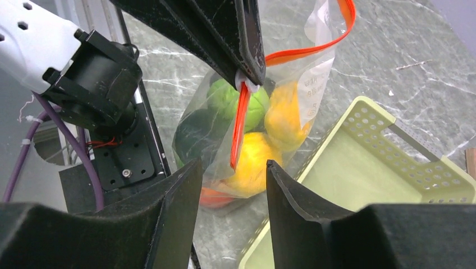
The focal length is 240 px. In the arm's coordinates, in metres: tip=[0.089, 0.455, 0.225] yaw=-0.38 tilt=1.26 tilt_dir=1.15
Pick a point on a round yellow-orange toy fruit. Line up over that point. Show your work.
Round yellow-orange toy fruit: at (247, 182)
Going straight down, the gripper lands at: (217, 201)
Gap right in the picture ≈ 0.027 m
Gap up in the picture ≈ 0.011 m
Picture right, in the arm's axes = (cos(yaw), sin(yaw)) = (cos(-0.38), sin(-0.38)) = (0.929, -0.371)
Picture up, in the arm's axes = (-sin(yaw), cos(yaw)) = (0.371, 0.929)
Move = gap right × picture right + gap up × picture up = 0.027 × (0.929, -0.371) + 0.011 × (0.371, 0.929) = (0.029, 0.000) m
New position = tip + move = (0.089, 0.455) + (0.029, 0.000) = (0.118, 0.455) m
Length of the move = √(0.029² + 0.000²) = 0.029 m
Lined up to begin with (within 0.02 m)? 0.029 ≥ 0.02, so no
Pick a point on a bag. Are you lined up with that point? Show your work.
Bag: at (260, 138)
Going straight down, the gripper lands at: (217, 201)
Gap right in the picture ≈ 0.039 m
Gap up in the picture ≈ 0.056 m
Picture right, in the arm's axes = (cos(yaw), sin(yaw)) = (cos(-0.38), sin(-0.38)) = (0.929, -0.371)
Picture up, in the arm's axes = (-sin(yaw), cos(yaw)) = (0.371, 0.929)
Move = gap right × picture right + gap up × picture up = 0.039 × (0.929, -0.371) + 0.056 × (0.371, 0.929) = (0.057, 0.038) m
New position = tip + move = (0.089, 0.455) + (0.057, 0.038) = (0.146, 0.493) m
Length of the move = √(0.057² + 0.038²) = 0.069 m
Lined up (within 0.02 m)? 0.069 ≥ 0.02, so no
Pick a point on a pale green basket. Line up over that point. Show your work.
Pale green basket: at (359, 171)
Going straight down, the gripper lands at: (217, 201)
Gap right in the picture ≈ 0.231 m
Gap up in the picture ≈ 0.056 m
Picture right, in the arm's axes = (cos(yaw), sin(yaw)) = (cos(-0.38), sin(-0.38)) = (0.929, -0.371)
Picture up, in the arm's axes = (-sin(yaw), cos(yaw)) = (0.371, 0.929)
Move = gap right × picture right + gap up × picture up = 0.231 × (0.929, -0.371) + 0.056 × (0.371, 0.929) = (0.235, -0.034) m
New position = tip + move = (0.089, 0.455) + (0.235, -0.034) = (0.324, 0.421) m
Length of the move = √(0.235² + (-0.034)²) = 0.237 m
Lined up to begin with (within 0.02 m)? 0.237 ≥ 0.02, so no
